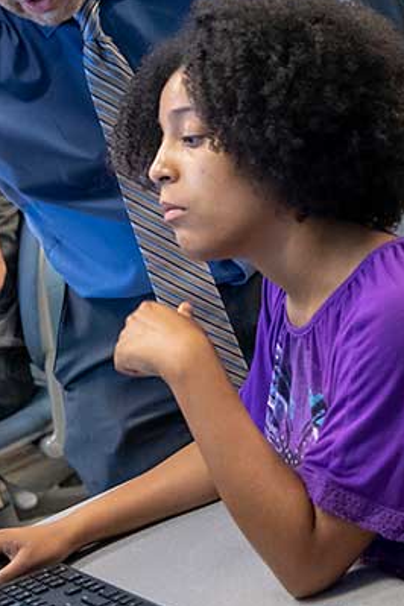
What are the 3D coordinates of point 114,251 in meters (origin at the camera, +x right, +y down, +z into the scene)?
(-0.11, -0.07, 1.99)

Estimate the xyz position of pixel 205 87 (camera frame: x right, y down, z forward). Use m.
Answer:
(0.00, -0.21, 1.51)

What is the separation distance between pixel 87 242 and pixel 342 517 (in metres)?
0.74

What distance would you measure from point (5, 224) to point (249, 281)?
129cm

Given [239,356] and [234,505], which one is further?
[239,356]

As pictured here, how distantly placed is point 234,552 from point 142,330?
0.24 metres

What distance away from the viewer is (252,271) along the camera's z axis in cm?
197

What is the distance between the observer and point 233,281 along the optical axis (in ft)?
6.45

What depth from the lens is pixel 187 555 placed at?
1.57 m

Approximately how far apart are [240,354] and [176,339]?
47 cm

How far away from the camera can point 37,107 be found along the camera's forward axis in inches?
76.1

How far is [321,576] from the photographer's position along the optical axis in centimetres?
137

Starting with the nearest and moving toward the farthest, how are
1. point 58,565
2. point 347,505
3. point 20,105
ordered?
1. point 347,505
2. point 58,565
3. point 20,105

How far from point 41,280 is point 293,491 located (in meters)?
1.64

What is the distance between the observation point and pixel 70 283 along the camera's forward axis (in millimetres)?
2030

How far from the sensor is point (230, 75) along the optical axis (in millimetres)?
1494

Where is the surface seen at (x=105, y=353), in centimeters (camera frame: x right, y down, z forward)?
(-12, 6, 197)

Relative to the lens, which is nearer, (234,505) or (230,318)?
(234,505)

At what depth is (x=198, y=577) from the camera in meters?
1.50

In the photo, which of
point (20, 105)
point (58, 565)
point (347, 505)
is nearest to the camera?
point (347, 505)

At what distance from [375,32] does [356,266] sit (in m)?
0.23

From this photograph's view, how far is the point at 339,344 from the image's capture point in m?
1.44

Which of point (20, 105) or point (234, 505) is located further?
point (20, 105)
